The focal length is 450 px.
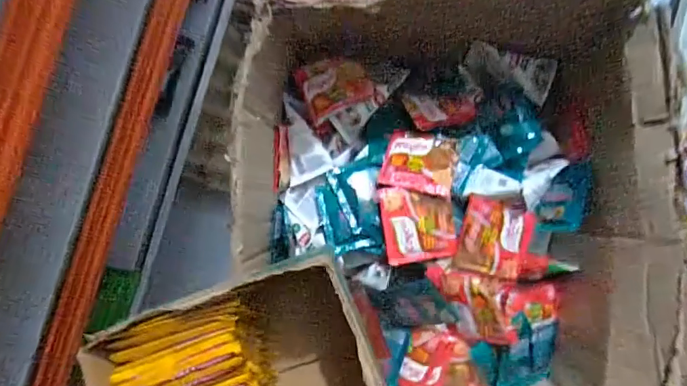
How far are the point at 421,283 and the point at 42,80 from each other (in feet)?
1.242

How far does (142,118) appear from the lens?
44.9 cm

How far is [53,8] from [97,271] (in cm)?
25.2

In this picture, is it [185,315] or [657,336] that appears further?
[657,336]

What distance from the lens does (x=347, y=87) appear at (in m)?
0.510

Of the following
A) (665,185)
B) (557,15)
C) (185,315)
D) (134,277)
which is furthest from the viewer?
(134,277)

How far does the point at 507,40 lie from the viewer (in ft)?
1.688

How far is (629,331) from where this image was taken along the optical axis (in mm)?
407

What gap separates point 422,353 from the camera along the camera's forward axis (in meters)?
0.501

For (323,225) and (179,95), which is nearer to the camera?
(323,225)

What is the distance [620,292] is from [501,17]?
0.315 meters

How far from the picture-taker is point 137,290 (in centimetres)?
56.7

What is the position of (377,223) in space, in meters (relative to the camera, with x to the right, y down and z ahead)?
(0.037, 0.033, 0.496)

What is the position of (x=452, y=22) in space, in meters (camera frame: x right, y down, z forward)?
(0.125, -0.197, 0.517)

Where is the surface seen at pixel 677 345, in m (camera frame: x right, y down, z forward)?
(0.274, 0.126, 0.369)

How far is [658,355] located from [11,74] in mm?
532

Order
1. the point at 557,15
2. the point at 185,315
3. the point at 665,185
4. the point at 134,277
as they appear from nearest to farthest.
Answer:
the point at 185,315
the point at 665,185
the point at 557,15
the point at 134,277

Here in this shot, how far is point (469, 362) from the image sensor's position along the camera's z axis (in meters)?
0.508

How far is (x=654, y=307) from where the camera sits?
0.387 m

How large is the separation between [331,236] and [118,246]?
9.67 inches

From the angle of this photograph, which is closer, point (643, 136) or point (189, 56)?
point (643, 136)

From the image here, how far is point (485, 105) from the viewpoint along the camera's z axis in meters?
0.518

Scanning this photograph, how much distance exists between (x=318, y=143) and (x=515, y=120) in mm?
224
